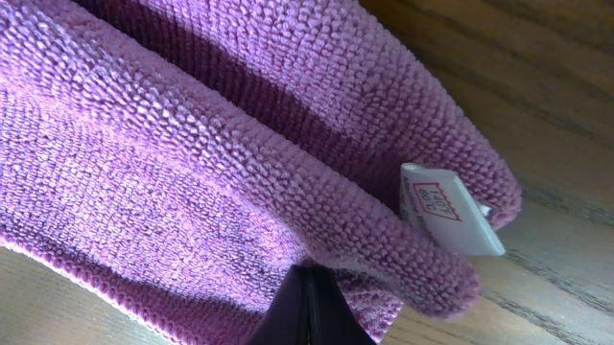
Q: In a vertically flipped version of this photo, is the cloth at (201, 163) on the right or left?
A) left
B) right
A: A) left
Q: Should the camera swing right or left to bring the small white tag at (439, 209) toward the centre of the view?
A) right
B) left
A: A) right
